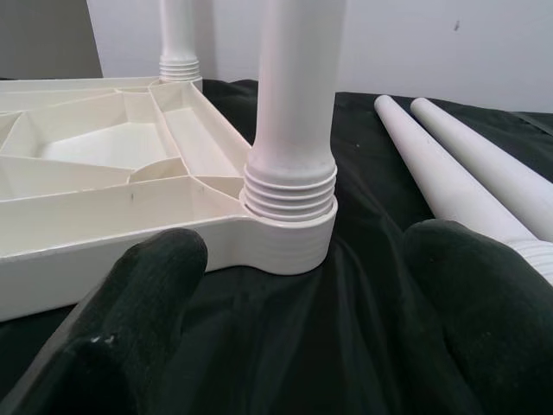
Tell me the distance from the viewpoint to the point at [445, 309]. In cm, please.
8.3

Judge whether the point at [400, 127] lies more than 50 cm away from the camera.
No

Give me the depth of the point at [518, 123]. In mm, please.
419

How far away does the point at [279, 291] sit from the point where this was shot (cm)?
18.2

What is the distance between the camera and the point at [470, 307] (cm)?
7.3

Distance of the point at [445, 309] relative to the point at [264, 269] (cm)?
11.8

